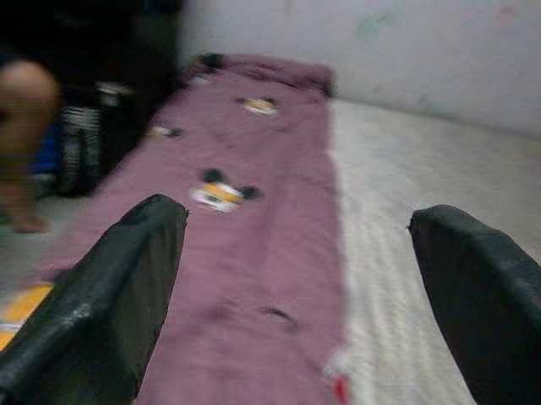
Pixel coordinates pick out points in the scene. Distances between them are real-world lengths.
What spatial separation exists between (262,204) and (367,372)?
35.7 centimetres

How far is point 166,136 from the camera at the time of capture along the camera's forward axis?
88.4cm

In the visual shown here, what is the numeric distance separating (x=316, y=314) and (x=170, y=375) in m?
0.214

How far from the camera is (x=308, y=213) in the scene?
0.701 meters

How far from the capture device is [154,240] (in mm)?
75

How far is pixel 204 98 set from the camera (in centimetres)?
108.8

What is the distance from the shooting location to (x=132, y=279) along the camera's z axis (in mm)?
64

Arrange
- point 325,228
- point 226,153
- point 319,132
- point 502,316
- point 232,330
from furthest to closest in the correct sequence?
point 319,132 → point 226,153 → point 325,228 → point 232,330 → point 502,316

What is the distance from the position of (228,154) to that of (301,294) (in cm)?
44.3

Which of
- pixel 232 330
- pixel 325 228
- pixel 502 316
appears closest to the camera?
pixel 502 316

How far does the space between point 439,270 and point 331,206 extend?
2.189ft

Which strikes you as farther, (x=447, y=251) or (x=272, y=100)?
(x=272, y=100)

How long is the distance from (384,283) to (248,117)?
62.5 cm

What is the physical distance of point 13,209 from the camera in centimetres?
102.8

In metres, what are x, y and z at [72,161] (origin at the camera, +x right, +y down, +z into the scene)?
(-0.673, -0.125, 1.174)

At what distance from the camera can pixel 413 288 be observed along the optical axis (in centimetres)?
61.5

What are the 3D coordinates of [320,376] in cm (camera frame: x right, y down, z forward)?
(6.3, 22.3, 42.9)

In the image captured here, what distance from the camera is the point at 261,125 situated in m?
0.997

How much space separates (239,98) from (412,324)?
2.762 ft

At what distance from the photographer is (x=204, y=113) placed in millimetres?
1003

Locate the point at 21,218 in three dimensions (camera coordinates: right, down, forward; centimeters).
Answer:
(-76.2, 6.4, 106.0)

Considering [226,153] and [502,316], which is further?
[226,153]

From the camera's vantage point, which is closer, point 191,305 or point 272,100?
point 191,305
